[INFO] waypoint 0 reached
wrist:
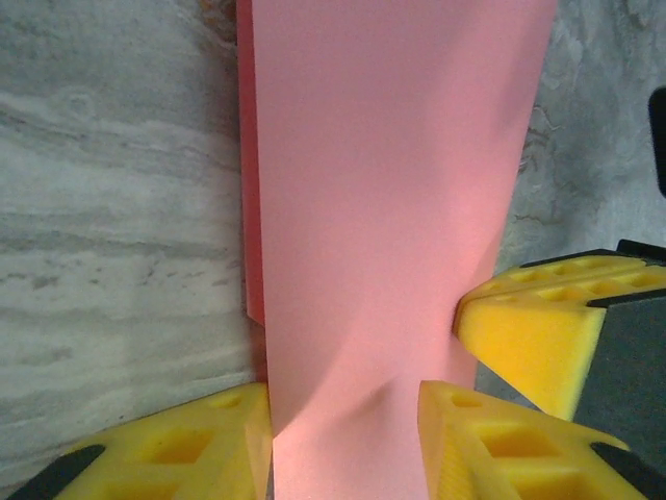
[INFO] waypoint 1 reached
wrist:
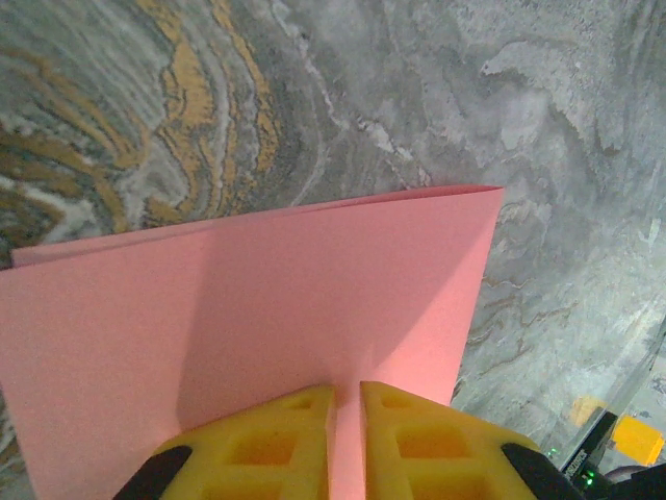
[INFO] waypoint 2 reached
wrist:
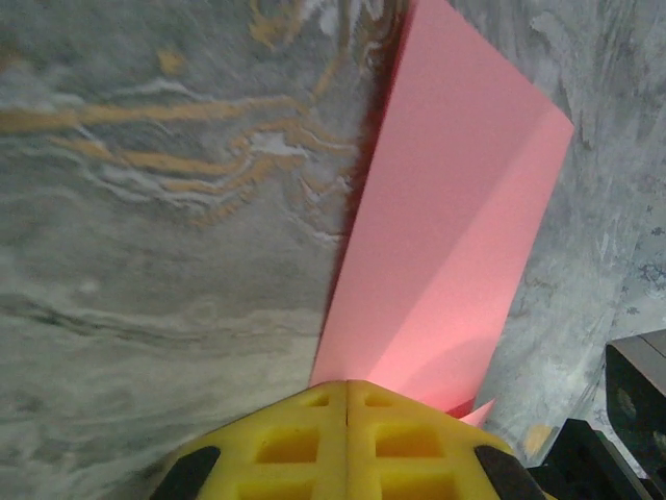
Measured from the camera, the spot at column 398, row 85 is 8.1 cm away.
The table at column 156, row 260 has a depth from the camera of 5.4 cm.
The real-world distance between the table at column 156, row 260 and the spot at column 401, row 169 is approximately 5.5 cm.
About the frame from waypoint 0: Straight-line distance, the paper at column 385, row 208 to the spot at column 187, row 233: 4.7 cm.
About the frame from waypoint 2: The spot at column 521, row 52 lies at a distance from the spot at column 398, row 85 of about 6.3 cm.
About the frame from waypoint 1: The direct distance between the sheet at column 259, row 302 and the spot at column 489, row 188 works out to 7.2 cm.
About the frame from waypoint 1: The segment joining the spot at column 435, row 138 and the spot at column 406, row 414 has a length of 5.6 cm.
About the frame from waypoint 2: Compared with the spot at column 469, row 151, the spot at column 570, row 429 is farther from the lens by 6.9 cm.
